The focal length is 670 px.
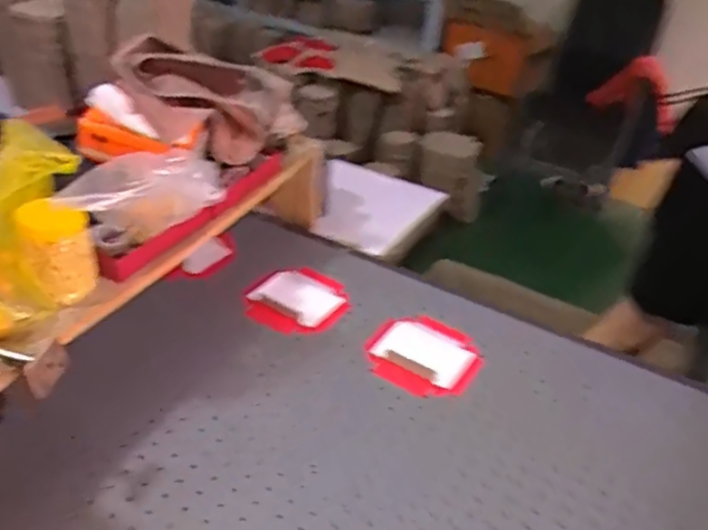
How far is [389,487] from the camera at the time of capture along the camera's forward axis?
80.1 cm

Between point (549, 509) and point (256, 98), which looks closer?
point (549, 509)

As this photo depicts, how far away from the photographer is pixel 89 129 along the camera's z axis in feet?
3.177

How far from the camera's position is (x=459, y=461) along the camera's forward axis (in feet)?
2.752

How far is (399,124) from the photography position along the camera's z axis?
2.825 metres

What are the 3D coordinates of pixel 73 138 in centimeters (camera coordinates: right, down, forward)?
(-41.9, -18.9, 99.8)

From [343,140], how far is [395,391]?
174.3 cm

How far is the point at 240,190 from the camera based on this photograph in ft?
3.369

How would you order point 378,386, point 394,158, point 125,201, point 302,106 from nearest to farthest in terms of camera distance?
point 125,201 < point 378,386 < point 302,106 < point 394,158

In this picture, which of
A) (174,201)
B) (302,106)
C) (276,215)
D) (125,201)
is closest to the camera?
(125,201)

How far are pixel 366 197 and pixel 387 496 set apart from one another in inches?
30.70

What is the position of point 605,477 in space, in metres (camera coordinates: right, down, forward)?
(0.317, 0.268, 0.842)

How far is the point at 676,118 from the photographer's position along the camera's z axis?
1.541 metres

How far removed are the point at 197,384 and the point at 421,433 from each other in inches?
12.40

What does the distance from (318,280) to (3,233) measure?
0.508 meters

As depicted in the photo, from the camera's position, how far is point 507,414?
0.920 meters

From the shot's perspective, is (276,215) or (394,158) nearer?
(276,215)

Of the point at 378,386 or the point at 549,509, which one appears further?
the point at 378,386

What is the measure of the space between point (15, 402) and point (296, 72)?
1993mm

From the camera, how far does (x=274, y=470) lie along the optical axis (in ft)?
2.674

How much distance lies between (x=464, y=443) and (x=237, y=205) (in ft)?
1.574

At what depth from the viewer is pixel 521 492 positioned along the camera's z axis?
80.8cm

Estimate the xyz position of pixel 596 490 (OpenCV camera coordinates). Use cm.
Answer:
(29.8, 27.8, 82.1)
